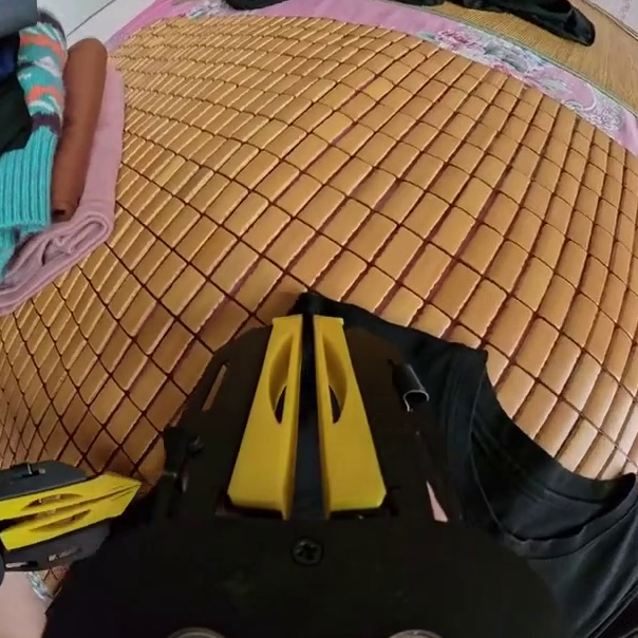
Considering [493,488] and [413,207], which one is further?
[413,207]

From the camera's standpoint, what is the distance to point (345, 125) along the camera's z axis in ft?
0.82

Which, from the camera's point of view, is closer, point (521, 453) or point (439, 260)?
point (521, 453)

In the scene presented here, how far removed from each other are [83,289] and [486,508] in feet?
1.31

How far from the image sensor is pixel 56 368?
0.754 ft

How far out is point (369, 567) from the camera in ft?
0.14

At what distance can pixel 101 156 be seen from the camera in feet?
0.80

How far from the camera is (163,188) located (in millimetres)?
263

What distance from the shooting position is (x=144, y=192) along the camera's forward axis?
0.866ft

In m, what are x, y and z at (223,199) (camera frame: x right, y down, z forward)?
(-0.085, -0.108, 0.244)

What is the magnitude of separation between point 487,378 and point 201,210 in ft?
0.88

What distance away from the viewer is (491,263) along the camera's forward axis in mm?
199

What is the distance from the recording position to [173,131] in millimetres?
285

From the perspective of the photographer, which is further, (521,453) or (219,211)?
(219,211)

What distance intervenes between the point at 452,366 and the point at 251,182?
221 millimetres

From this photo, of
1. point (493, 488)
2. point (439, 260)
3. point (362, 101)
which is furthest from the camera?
point (362, 101)

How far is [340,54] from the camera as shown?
0.28 metres

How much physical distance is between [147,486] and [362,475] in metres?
0.22

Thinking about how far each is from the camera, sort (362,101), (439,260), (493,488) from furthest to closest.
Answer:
(362,101)
(439,260)
(493,488)

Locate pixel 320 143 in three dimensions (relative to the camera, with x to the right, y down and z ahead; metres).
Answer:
(0.003, -0.163, 0.247)

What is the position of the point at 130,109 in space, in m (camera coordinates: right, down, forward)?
(-0.286, -0.323, 0.329)

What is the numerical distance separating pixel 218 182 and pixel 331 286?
15.2 cm

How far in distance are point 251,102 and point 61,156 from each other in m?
0.21
